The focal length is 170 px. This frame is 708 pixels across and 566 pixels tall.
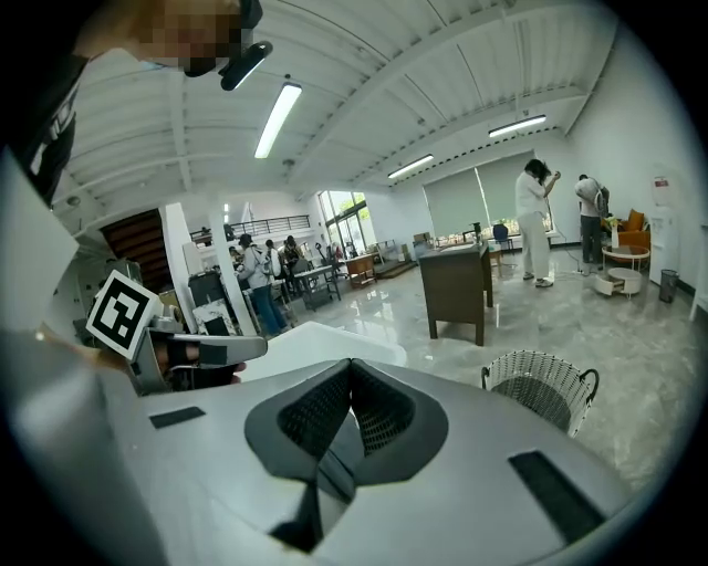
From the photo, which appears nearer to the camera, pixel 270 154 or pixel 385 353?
pixel 385 353

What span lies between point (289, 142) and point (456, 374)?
346.7cm

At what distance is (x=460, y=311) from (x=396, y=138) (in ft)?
10.83

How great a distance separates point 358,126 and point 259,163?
178.2cm

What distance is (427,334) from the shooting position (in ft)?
4.96

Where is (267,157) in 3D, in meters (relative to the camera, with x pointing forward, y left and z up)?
(2.277, 1.462, 2.090)

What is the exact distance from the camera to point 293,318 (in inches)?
114.19

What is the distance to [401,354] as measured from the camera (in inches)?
20.05

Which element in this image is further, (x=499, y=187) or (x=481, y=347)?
(x=499, y=187)

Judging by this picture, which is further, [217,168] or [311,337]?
[217,168]

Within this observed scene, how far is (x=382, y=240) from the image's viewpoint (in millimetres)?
5555

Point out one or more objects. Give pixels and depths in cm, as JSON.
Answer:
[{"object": "brown cabinet", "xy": [456, 289], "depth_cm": 113.4}]

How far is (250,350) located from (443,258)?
1.27 metres

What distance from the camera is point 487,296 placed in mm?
1562

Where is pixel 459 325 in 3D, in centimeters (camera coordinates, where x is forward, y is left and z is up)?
(146.0, -103.6, -43.7)

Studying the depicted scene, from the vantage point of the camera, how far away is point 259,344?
171 mm

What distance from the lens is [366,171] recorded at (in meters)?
3.80

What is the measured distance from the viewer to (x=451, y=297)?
3.858 ft
